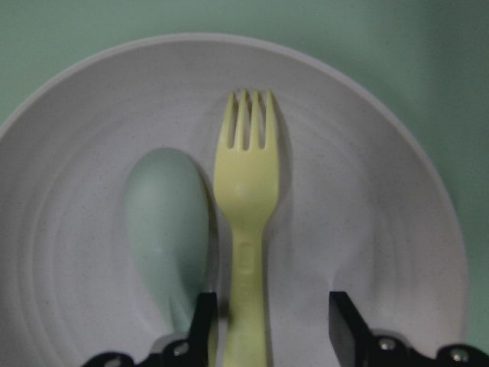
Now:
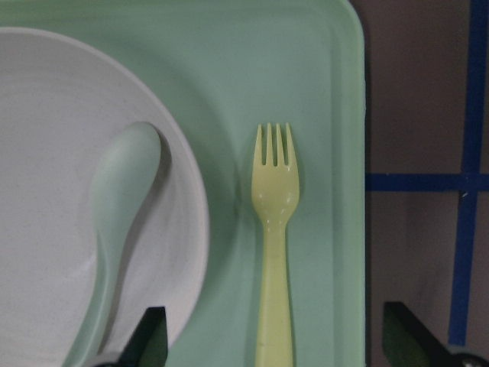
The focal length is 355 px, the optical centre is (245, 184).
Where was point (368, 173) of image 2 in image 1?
out of view
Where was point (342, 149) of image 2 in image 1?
out of view
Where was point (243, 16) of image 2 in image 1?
out of view
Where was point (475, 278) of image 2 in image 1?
out of view
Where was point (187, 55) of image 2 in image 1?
out of view
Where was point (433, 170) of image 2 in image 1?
out of view
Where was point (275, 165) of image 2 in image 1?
moved
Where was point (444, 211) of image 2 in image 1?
out of view
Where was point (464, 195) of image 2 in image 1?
out of view
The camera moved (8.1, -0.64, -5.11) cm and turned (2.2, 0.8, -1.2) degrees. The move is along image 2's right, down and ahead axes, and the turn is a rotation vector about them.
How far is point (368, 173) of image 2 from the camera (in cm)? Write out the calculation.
Same point in image 1: out of view, so can't triangulate
Estimated depth ≈ 19.9 cm
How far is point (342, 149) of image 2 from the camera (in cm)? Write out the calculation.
Same point in image 1: out of view, so can't triangulate
Estimated depth ≈ 19.8 cm
